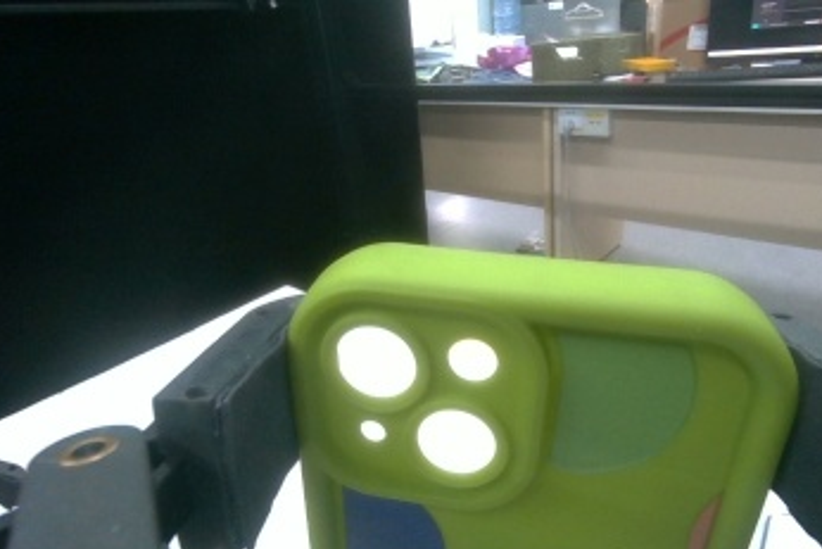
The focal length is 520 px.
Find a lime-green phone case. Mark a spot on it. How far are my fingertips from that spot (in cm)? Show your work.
Where the fingertips would meet: pixel (506, 316), depth ≈ 11.2 cm
Lime-green phone case: pixel (545, 400), depth ≈ 7.8 cm
Forward = object depth - fingertip depth = 7.8 - 11.2 = -3.4 cm
Right of the fingertips ≈ 0.3 cm
Down from the fingertips ≈ 1.1 cm
Straight-line distance = √(forward² + right² + down²) = √((-3.4)² + 0.3² + 1.1²) = 3.6 cm
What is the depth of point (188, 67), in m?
1.209
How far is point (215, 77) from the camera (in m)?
1.265
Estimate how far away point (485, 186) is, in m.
1.977
